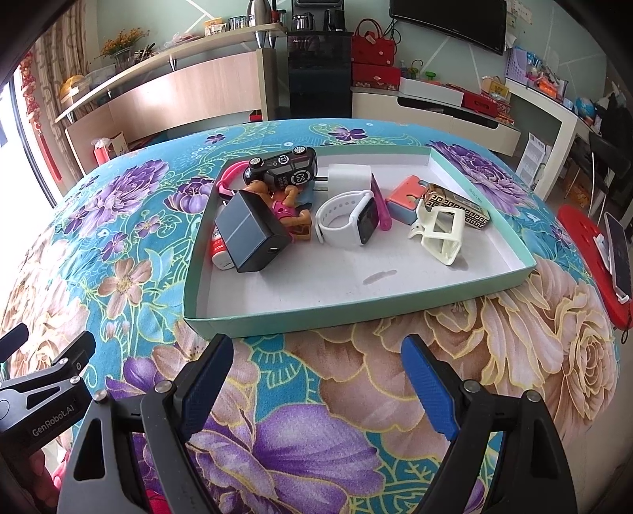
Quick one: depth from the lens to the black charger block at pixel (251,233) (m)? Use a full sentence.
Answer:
The black charger block at pixel (251,233) appears at a camera distance of 0.163 m.
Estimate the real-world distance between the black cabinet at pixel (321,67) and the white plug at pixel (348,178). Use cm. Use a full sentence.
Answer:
A straight line from the black cabinet at pixel (321,67) to the white plug at pixel (348,178) would be 116.9 cm long.
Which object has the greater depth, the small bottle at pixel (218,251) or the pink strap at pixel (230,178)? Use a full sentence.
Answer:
Between the small bottle at pixel (218,251) and the pink strap at pixel (230,178), the greater distance from the camera belongs to the pink strap.
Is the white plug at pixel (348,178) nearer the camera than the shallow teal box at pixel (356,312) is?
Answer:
no
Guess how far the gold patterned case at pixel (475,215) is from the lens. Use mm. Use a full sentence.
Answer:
Along the camera's viewing axis, the gold patterned case at pixel (475,215) is 208 mm out.
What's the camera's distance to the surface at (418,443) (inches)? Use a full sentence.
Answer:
In camera coordinates, the surface at (418,443) has a depth of 4.3 in.
